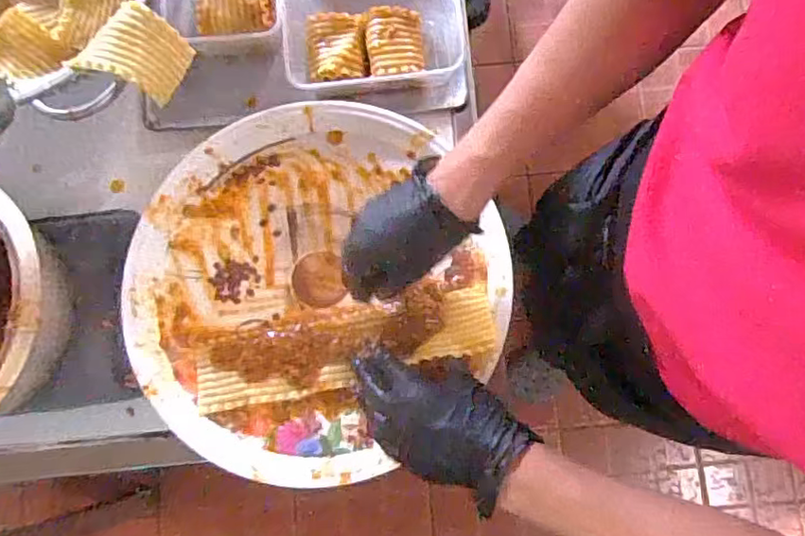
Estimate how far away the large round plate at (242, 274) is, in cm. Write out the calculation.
Endpoints: (119, 298), (512, 298)
Actual size ≈ 37.1 cm
Apparent size = 512 - 119 = 393 px
Focal length ≈ 600 px
Distance = focal length × actual size / apparent size = 600 × 37.1 / 393 = 56.6 cm
